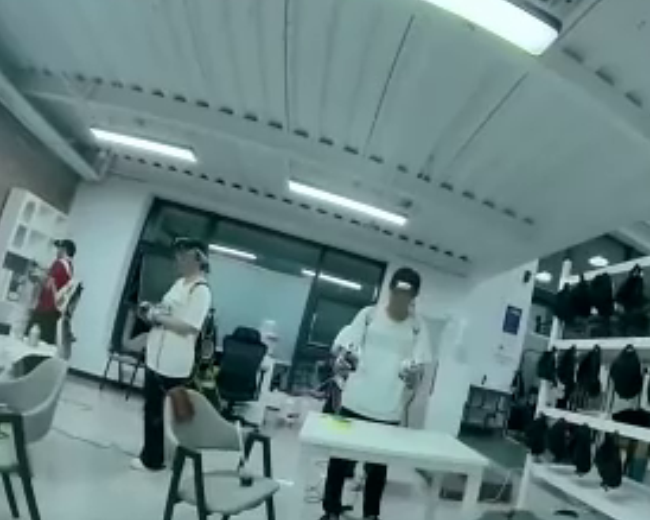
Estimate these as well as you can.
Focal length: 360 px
Prompt: How much farther into the scene does point (193, 150) lie than point (615, 153)? Use centimeters. No need to be exact. Spell it out.
Response: one hundred eighty-seven centimetres

Prompt: distance camera point (205, 497)
Use centimeters. No need to be exact. Spell it out.
Response: one hundred twenty-eight centimetres

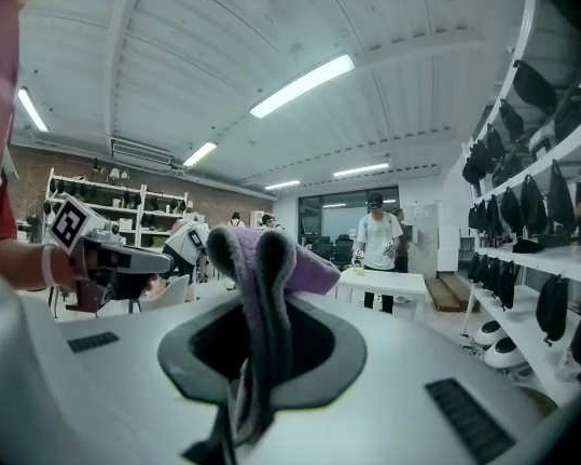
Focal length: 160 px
Prompt: How much farther into the scene does point (305, 189) lie than point (385, 274)? Use centimeters. No need to be exact. Spell it out.
Response: four hundred eight centimetres

Prompt: distance camera point (144, 179)
Use centimeters. No need to be exact. Spell it out.
Response: two hundred ninety-three centimetres

